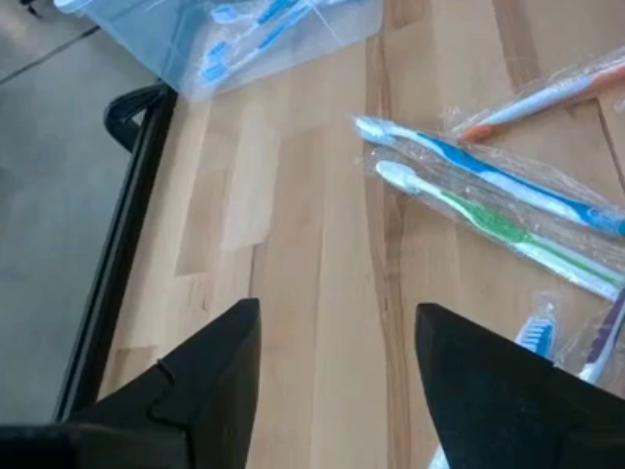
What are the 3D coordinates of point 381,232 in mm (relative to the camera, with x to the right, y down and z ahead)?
(43, -1, 323)

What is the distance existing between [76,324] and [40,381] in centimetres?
23.4

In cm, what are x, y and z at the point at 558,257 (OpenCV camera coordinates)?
(12.1, 1.1, 25.7)

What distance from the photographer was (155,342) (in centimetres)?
37.4

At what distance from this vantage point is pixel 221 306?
35.9 cm

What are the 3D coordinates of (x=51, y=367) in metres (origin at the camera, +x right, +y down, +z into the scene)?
(-0.955, 0.486, 1.816)

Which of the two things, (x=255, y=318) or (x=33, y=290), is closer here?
(x=255, y=318)

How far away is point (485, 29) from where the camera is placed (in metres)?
0.365

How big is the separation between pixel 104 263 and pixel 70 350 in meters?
1.610

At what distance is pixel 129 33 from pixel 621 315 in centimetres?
41.0

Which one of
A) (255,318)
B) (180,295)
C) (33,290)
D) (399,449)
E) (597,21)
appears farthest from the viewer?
(33,290)

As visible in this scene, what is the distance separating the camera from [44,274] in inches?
84.41

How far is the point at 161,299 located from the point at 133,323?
3.1 centimetres

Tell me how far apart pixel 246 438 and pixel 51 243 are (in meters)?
2.450

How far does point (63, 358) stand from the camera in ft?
5.936

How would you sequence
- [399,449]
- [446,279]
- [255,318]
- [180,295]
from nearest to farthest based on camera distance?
[255,318] < [399,449] < [446,279] < [180,295]

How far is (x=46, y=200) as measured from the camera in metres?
2.457

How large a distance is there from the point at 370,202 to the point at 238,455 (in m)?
0.265

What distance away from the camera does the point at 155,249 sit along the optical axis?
0.426 meters

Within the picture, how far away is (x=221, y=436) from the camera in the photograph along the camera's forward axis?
7.3cm

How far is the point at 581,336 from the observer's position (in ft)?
0.782

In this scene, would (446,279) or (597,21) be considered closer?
(446,279)

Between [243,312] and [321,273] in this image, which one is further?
[321,273]
